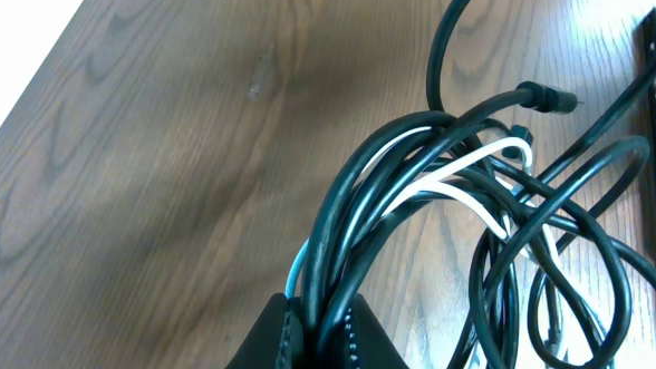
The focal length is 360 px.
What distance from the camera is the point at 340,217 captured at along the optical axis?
9.2cm

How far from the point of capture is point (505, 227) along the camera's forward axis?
119 mm

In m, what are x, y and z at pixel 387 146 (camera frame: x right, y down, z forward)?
(0.016, -0.010, 0.097)

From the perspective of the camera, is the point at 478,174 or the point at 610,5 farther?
the point at 610,5

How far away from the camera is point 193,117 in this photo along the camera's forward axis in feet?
1.401

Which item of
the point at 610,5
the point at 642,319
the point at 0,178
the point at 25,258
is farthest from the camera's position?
the point at 610,5

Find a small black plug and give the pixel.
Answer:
(548, 97)

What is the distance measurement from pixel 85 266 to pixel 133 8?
0.368 m

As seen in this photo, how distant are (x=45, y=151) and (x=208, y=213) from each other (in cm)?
22.9

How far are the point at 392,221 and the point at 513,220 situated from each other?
1.87 inches

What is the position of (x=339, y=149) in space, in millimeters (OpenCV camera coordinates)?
(13, -38, 397)

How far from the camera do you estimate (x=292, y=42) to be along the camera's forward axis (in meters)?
0.461

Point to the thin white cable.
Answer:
(463,162)

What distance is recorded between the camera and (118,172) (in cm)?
40.5

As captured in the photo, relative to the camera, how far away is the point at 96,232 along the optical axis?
37.8 cm

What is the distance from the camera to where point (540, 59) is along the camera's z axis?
1.399ft

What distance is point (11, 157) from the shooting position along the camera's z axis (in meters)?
0.422

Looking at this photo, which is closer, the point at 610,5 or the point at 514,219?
the point at 514,219

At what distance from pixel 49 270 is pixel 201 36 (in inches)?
13.01
